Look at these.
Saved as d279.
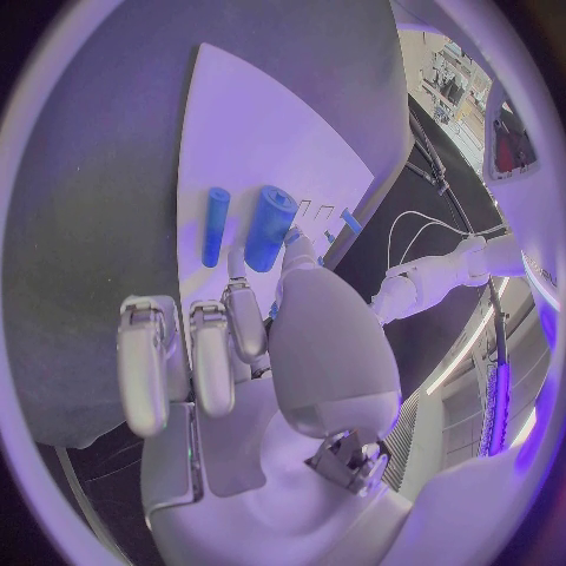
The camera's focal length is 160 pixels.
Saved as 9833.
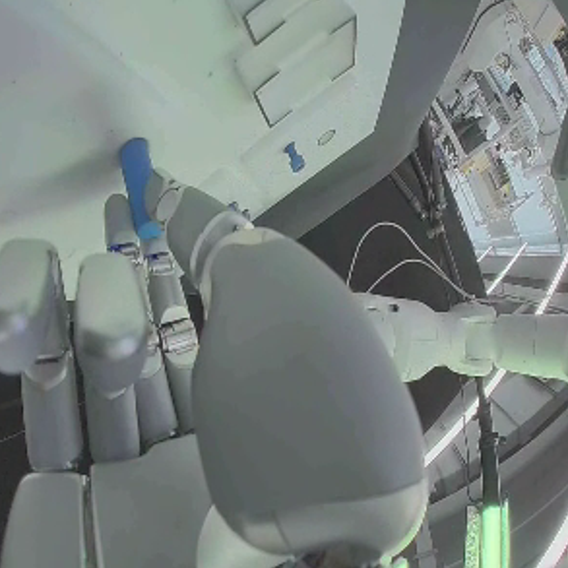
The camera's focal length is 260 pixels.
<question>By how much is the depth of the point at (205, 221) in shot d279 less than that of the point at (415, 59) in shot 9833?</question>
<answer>12 cm</answer>
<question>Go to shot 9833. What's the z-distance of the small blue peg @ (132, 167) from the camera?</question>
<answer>Approx. 11 cm</answer>
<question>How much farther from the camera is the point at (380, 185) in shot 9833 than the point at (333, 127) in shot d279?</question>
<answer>61 cm</answer>
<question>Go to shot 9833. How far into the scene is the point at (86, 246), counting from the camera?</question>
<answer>Approx. 17 cm</answer>
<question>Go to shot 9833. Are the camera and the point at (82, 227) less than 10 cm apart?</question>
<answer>No</answer>
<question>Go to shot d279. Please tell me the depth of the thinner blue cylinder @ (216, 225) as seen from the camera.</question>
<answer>Approx. 10 cm</answer>
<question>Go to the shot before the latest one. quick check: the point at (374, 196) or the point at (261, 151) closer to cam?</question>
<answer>The point at (261, 151)</answer>
